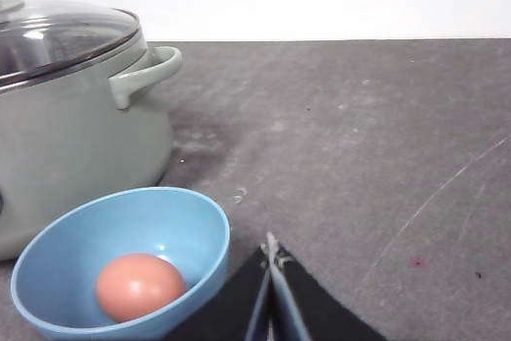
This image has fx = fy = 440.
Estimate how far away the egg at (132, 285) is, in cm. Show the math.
True span ≈ 4.8 cm
Edge pixels: (98, 303), (173, 265)
Span in pixels = √((173 - 98)² + (303 - 265)²) = 84 px
Depth = focal length × true span / span in pixels = 440 × 4.8 / 84 = 25.1 cm
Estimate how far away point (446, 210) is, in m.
0.344
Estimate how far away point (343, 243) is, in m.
0.323
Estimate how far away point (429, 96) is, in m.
0.526
